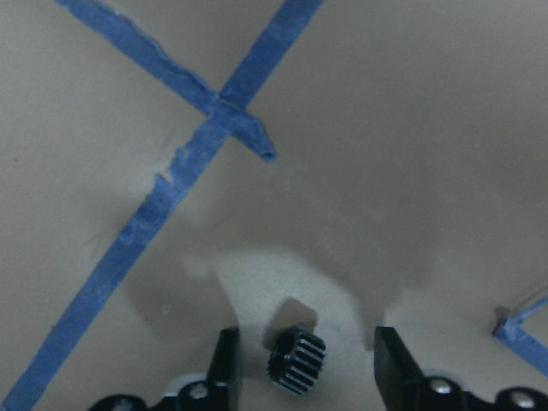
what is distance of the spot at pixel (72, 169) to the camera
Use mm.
132
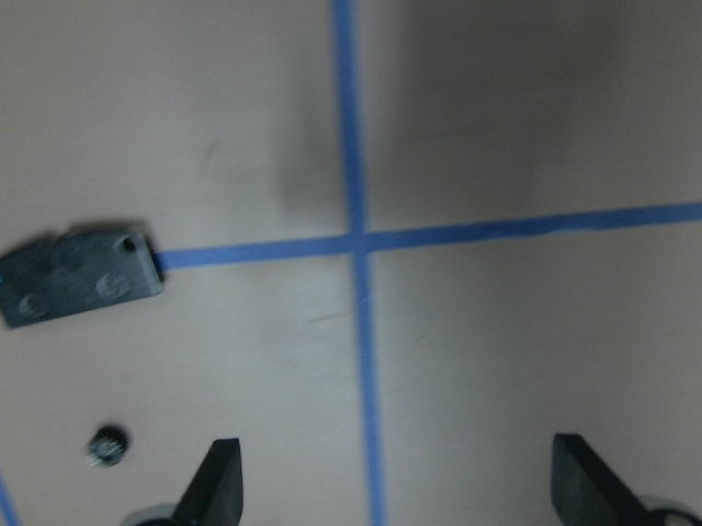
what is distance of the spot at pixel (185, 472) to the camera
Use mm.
321
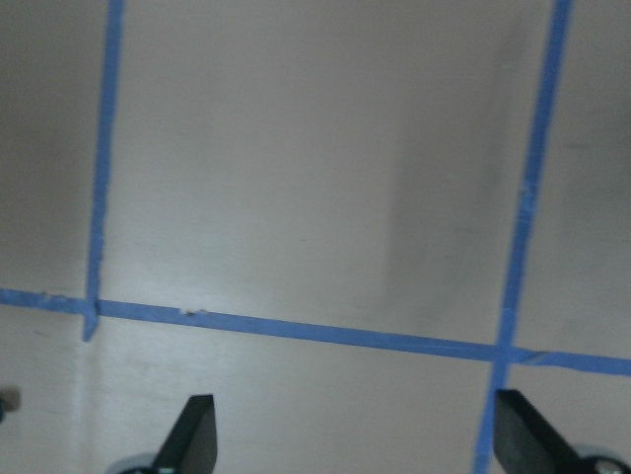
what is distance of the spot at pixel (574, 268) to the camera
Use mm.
257
